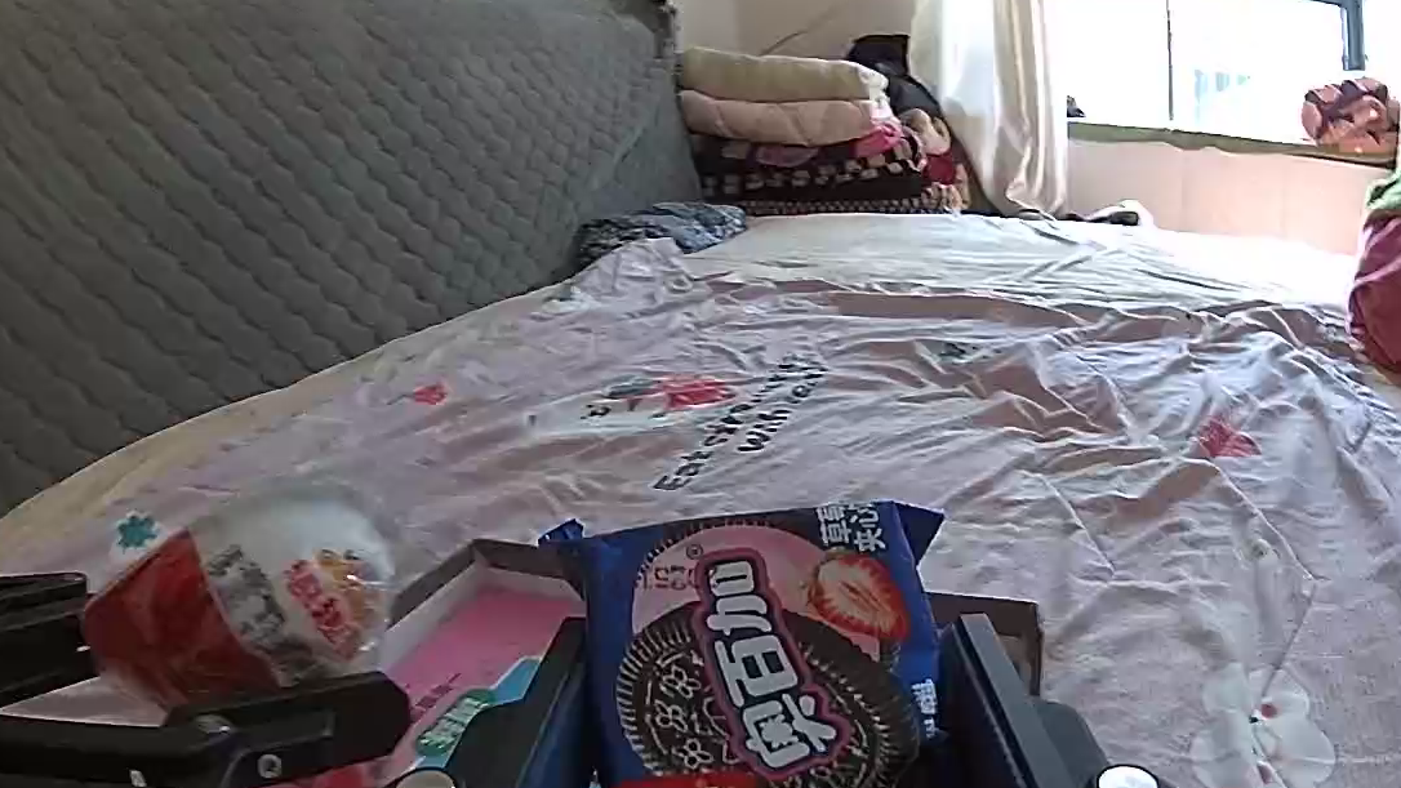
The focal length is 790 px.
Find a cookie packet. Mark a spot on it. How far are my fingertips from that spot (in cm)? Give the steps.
Where the fingertips would meet: pixel (786, 649), depth ≈ 12.9 cm
Cookie packet: pixel (761, 654), depth ≈ 10.3 cm
Ahead = object depth − fingertip depth = 10.3 − 12.9 = -2.6 cm
Right of the fingertips ≈ -0.4 cm
Down from the fingertips ≈ -0.7 cm
Total distance = √(ahead² + right² + down²) = √((-2.6)² + (-0.4)² + (-0.7)²) = 2.7 cm
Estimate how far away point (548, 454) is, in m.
0.576
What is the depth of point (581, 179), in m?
1.443
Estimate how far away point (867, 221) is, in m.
1.652
